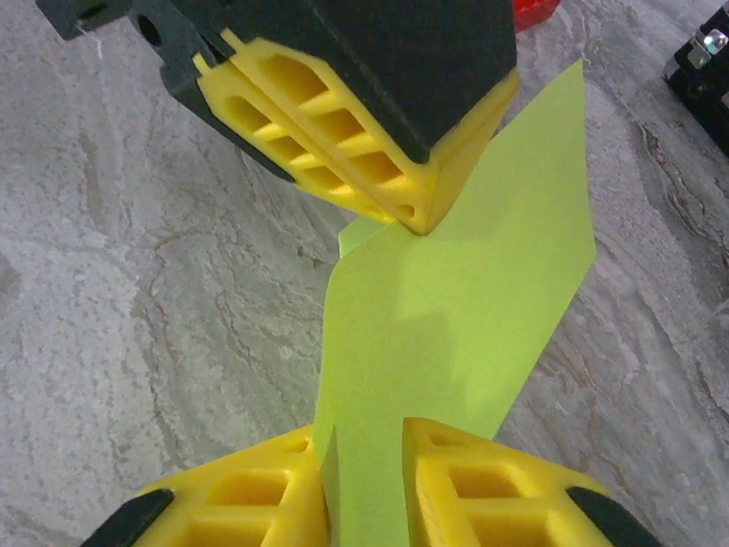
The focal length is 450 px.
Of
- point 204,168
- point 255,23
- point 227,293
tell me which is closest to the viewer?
point 255,23

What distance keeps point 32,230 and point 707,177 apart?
36.3cm

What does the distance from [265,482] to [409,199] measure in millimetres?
62

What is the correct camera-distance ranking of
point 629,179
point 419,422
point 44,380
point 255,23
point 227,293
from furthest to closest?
point 629,179
point 227,293
point 44,380
point 419,422
point 255,23

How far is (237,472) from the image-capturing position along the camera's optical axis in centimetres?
7.1

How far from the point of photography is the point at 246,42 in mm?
70

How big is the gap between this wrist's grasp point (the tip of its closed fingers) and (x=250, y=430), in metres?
0.064

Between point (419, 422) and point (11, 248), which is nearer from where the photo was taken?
point (419, 422)

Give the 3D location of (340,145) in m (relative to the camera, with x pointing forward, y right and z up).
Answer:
(0.088, -0.005, 0.025)

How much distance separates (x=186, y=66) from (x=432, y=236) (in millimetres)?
71

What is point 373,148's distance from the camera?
8.4cm

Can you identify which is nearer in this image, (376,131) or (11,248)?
(376,131)

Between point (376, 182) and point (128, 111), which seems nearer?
point (376, 182)

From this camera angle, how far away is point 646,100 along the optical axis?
0.999ft

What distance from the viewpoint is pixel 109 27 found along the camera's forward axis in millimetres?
200

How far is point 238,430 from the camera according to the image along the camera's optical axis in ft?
0.464

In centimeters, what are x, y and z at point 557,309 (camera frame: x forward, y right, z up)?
(19.6, 8.4, -1.6)

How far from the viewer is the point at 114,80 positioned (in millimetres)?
188

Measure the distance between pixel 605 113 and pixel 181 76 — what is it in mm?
279

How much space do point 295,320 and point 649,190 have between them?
225 millimetres

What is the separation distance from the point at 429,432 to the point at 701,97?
34.4cm

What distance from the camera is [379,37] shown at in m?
0.066

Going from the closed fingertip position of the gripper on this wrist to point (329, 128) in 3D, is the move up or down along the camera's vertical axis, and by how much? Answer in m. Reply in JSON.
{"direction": "up", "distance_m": 0.063}

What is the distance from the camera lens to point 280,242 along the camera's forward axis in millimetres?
176

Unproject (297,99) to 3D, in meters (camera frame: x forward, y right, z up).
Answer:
(0.080, -0.012, 0.032)

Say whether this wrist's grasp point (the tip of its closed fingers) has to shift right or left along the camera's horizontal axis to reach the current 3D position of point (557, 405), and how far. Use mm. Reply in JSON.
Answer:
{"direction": "right", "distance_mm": 76}

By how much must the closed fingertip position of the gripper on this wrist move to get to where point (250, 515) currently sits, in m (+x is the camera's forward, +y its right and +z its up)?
(-0.034, -0.017, 0.003)
